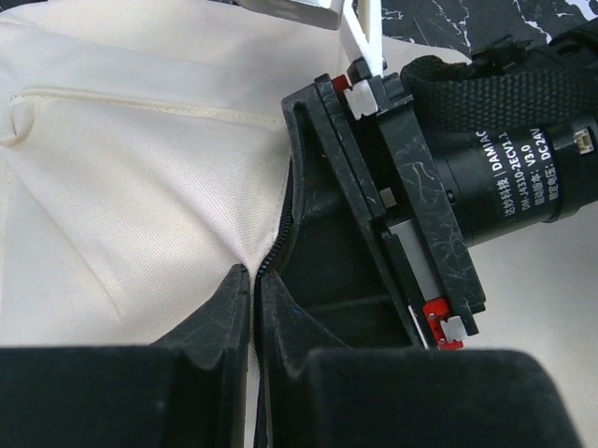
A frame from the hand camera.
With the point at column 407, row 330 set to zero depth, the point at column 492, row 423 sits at -11 centimetres.
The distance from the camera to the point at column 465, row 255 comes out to 13 centimetres.
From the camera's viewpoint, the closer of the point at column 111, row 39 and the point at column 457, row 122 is the point at column 457, row 122.
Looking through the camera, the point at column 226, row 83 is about 21 centimetres away.
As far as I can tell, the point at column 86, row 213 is 19 centimetres from the camera.
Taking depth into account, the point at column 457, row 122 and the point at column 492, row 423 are 11 centimetres apart.
